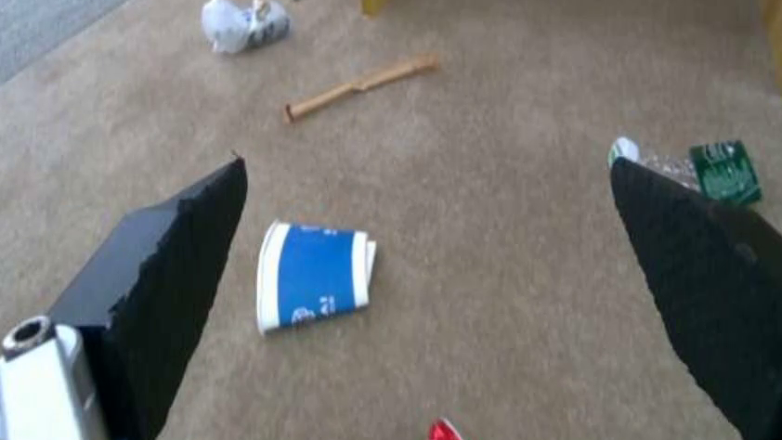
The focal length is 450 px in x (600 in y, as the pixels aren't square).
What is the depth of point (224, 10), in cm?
77.6
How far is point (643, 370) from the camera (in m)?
0.404
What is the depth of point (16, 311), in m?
0.502
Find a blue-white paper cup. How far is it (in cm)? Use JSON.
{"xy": [315, 271], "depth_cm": 47.3}
